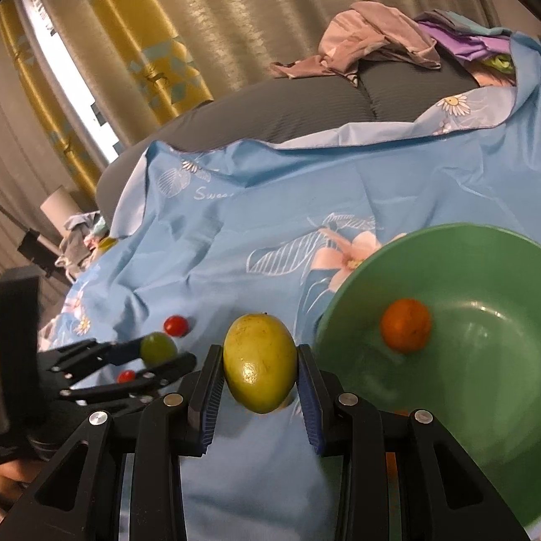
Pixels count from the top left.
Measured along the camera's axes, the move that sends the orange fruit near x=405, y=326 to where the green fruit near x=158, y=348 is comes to 18.6cm left, 2.1cm down and 2.9cm forward.
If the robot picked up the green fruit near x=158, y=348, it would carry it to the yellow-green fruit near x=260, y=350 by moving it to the right in the frame.
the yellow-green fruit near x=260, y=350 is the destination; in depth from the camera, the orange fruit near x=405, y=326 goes closer
